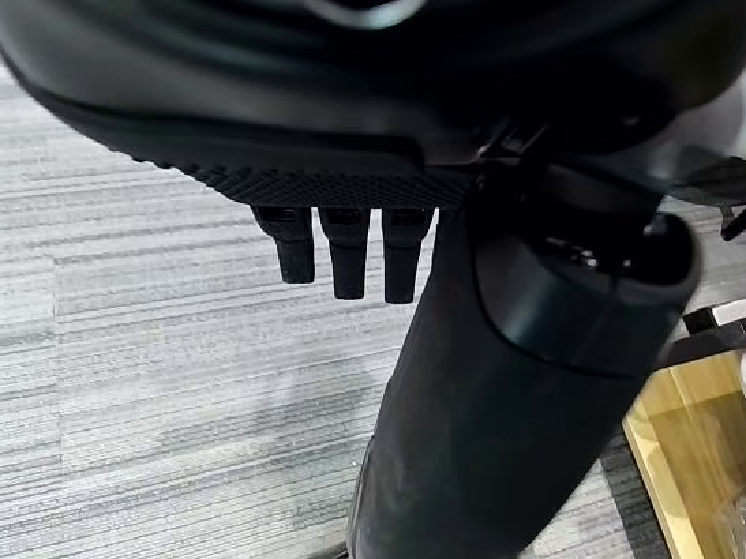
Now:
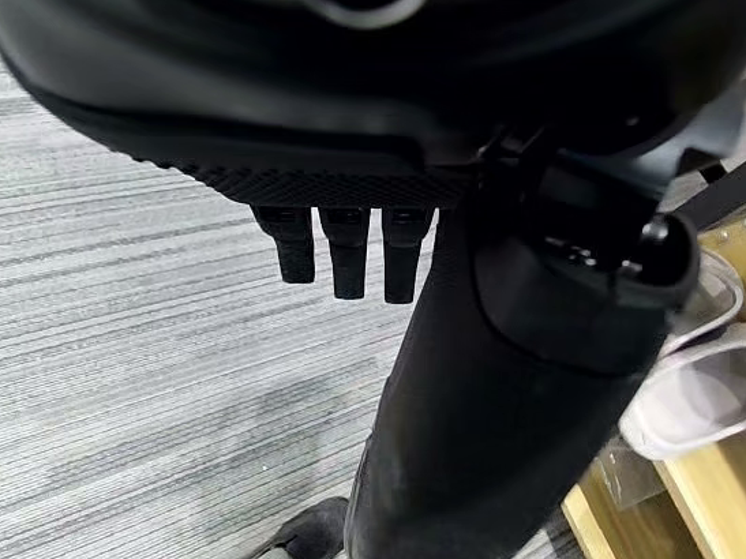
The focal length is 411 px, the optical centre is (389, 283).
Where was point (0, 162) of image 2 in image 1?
hidden
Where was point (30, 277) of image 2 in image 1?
[160, 249]
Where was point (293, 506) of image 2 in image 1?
hidden
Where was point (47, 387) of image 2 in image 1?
[166, 355]
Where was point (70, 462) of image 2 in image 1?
[179, 429]
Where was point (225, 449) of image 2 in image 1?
[319, 438]
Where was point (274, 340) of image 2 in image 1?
[374, 336]
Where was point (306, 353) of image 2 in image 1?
hidden
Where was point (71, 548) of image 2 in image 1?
[173, 512]
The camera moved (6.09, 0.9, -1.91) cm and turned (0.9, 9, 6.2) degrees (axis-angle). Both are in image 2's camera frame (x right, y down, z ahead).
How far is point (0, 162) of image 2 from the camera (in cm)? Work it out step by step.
Match in image 1: hidden, so can't triangulate
Estimated depth ≈ 57.7 cm
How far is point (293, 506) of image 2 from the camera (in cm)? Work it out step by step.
Match in image 1: hidden, so can't triangulate
Estimated depth ≈ 53.0 cm
